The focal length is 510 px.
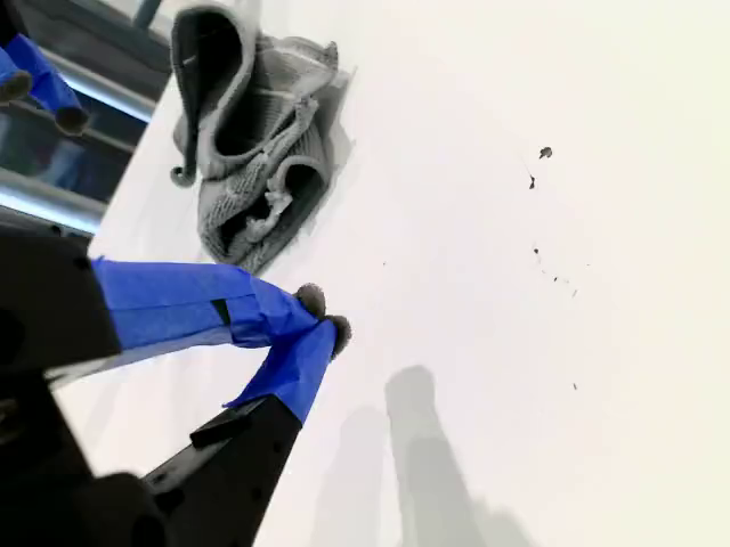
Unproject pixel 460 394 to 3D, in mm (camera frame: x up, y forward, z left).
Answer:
(-37, 155, -27)

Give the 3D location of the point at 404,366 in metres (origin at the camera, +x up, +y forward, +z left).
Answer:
(-0.032, 0.177, -0.012)

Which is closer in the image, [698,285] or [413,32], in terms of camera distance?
[698,285]

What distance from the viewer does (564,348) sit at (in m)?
0.135

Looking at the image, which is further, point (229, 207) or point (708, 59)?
point (229, 207)

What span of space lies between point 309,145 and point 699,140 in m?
0.175

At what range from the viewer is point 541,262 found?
5.93 inches

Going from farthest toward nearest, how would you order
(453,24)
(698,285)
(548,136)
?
(453,24) > (548,136) > (698,285)

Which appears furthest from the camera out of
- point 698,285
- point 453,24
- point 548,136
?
point 453,24

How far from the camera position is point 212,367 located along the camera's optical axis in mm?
290

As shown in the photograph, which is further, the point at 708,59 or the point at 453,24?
the point at 453,24

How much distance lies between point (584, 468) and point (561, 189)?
0.079 meters

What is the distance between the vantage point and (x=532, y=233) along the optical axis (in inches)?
6.19

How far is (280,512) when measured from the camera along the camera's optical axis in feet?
0.656

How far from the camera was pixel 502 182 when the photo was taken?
174mm

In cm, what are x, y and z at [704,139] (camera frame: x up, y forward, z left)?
(3.3, 12.8, -8.3)

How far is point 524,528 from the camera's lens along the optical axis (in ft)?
0.414

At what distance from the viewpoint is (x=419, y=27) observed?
25.4 centimetres

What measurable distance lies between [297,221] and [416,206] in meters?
0.090

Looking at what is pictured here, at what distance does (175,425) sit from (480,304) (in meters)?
0.217

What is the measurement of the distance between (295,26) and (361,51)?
0.415 ft

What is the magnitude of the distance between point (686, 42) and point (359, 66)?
18.1 cm

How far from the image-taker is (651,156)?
0.137 m
